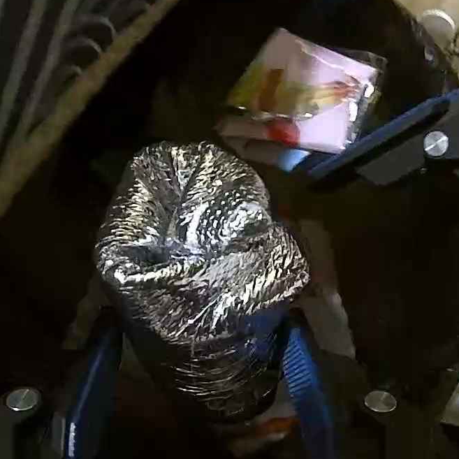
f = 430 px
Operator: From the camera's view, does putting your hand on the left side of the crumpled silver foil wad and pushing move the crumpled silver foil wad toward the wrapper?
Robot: yes
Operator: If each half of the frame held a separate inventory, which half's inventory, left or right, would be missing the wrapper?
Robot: left
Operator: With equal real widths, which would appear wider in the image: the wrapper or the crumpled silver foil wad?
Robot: the crumpled silver foil wad
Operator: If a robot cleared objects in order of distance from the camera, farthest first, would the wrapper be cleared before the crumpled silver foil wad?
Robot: yes
